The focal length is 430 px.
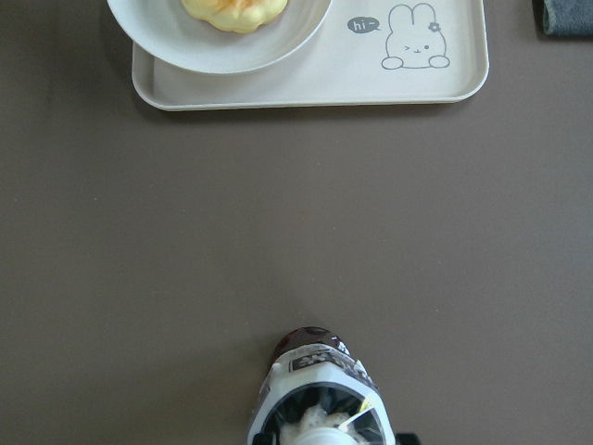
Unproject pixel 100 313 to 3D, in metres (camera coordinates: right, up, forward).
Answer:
(-0.163, -0.077, 0.354)

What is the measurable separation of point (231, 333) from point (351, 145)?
0.617 ft

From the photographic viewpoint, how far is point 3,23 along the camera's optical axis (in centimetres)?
39.4

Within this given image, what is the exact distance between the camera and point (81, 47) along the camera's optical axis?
38.9cm

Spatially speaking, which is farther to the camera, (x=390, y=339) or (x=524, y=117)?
(x=524, y=117)

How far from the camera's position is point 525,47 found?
381 mm

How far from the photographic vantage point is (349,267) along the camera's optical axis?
14.00 inches

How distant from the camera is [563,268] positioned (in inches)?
13.86

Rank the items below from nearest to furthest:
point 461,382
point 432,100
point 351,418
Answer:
point 351,418
point 461,382
point 432,100

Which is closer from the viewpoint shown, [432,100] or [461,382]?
[461,382]

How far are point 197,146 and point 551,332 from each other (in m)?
0.331

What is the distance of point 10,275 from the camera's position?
1.182ft

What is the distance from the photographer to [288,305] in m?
0.352

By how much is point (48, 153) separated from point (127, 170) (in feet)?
0.238

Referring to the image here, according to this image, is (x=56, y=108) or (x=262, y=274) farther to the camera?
(x=56, y=108)

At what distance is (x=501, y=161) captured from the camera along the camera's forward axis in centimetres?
36.6

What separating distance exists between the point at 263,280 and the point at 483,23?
0.294m

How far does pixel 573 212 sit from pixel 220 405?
1.087 ft

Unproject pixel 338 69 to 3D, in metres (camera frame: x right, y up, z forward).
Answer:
(0.036, 0.134, 0.379)

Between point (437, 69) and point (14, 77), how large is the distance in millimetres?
380

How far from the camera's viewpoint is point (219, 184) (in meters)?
0.368

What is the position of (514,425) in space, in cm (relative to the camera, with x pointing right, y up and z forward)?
(17.0, -16.1, 33.5)

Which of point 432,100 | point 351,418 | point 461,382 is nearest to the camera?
point 351,418
